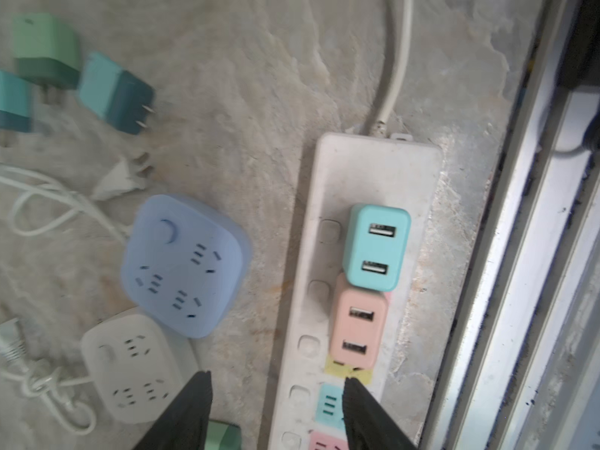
Shove the blue cube socket @ 186,264 away from the white power strip @ 369,171: does it go right or left in this picture?
left

If the image is cropped to the columns between its right edge and the blue cube socket @ 186,264's center, is the white power strip @ 369,171's center inside the crop?
yes

